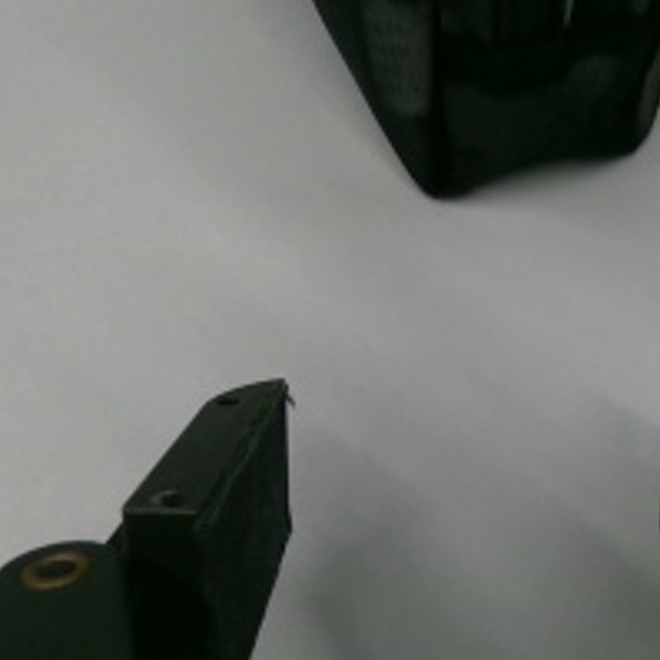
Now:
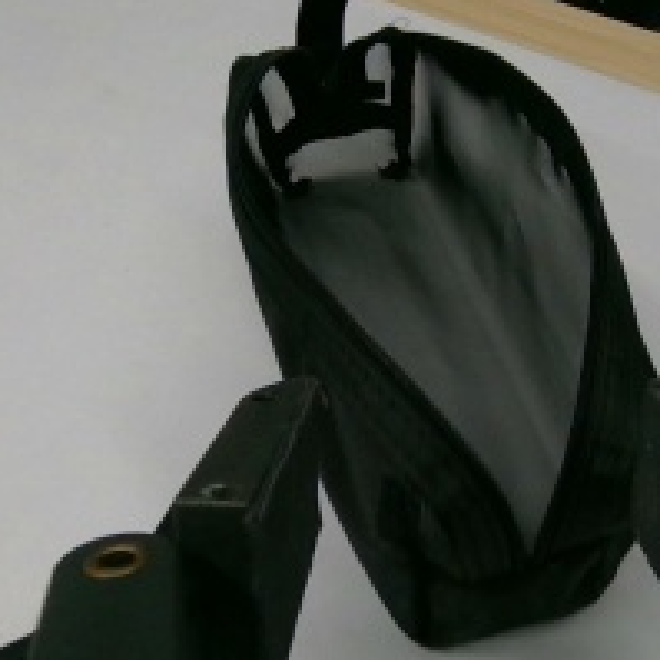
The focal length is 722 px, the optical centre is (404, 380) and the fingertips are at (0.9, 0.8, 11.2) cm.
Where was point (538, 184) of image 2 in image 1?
out of view
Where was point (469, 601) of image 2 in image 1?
[489, 102]
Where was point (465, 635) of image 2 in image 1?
[486, 172]
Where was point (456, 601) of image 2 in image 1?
[478, 117]
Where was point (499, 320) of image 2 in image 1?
out of view
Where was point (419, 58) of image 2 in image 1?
out of view
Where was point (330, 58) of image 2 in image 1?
out of view
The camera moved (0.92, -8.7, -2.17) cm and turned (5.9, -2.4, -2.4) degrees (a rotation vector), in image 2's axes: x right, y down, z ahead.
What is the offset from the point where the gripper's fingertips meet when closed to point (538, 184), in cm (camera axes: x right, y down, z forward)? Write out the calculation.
In image 1: out of view, so can't triangulate
Depth by eye ≈ 21.2 cm
Right of the camera = (x - centre x) * depth / focal length = (538 - 404) * 21.2 / 722 = 3.9 cm
Down from the camera = (y - centre y) * depth / focal length = (184 - 380) * 21.2 / 722 = -5.8 cm
From the fingertips = (right, down, depth) - fingertips = (3.9, -5.8, 21.2) - (0.9, 0.8, 11.2) = (3.0, -6.6, 10.0) cm
Between the fingers? no
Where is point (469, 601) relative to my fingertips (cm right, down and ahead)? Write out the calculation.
In image 1: (489, 102)
Lens distortion: small
Corrected for the turn = (489, 102) rotated by (-5.9, 2.4, 2.4) degrees = (526, 187)
Parallax in y = 187 - 601 = -414 px
Pixels from centre = 187 - 380 = -193 px
Depth = (focal length * move down - pixels from centre * move ahead) / parallax = (722 * (-8.7) - (-193) * (-2.17)) / (-414) = (-6281.4 - 418.81) / (-414) = -6700.21 / (-414) = 16.2 cm
Right of the camera = (x - centre x) * depth / focal length = (469 - 404) * 16.2 / 722 = 1.5 cm
Down from the camera = (y - centre y) * depth / focal length = (601 - 380) * 16.2 / 722 = 5.0 cm
From the fingertips = (right, down, depth) - fingertips = (1.5, 5.0, 16.2) - (0.9, 0.8, 11.2) = (0.6, 4.2, 5.0) cm
Between the fingers? no
